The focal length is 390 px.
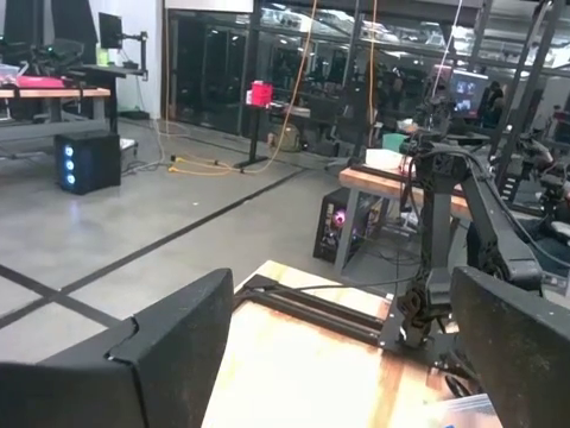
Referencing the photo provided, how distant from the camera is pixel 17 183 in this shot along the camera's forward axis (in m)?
3.608

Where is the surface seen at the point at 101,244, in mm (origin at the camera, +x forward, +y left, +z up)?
(2801, 1289, -215)

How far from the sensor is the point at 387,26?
14.008ft

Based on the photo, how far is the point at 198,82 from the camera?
554.3 cm

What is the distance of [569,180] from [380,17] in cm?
322.1

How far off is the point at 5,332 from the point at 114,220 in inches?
54.27

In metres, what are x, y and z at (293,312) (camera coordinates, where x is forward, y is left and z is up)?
(0.841, -0.021, -0.215)

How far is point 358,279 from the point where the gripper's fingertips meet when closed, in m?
2.348

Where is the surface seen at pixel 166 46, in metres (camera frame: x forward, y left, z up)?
(5.503, 1.641, 2.335)

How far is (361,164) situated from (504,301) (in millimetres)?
2204

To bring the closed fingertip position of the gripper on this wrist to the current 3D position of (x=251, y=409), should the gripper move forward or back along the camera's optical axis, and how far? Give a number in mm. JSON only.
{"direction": "forward", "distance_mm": 493}

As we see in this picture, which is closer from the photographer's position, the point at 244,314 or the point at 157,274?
the point at 244,314

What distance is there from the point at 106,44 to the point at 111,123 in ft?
2.790

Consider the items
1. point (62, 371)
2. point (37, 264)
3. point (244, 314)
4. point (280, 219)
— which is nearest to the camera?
point (62, 371)

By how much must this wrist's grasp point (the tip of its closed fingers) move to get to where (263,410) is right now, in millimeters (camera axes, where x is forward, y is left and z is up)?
(493, 52, -288)

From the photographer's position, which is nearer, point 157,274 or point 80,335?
point 80,335

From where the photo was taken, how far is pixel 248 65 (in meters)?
5.096

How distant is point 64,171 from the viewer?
3.520 meters

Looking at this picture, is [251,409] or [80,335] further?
[80,335]

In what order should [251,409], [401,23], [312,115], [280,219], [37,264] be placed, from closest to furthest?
[251,409], [37,264], [280,219], [401,23], [312,115]

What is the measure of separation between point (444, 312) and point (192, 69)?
5547 mm

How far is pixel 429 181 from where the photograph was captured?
67.9 cm

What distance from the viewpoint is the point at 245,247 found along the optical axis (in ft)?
9.821

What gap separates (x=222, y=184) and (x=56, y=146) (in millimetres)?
1549

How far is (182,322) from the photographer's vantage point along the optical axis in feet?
0.242

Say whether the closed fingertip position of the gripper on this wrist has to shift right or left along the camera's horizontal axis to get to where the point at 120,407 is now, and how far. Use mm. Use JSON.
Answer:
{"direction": "left", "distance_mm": 41}

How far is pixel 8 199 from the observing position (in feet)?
10.783
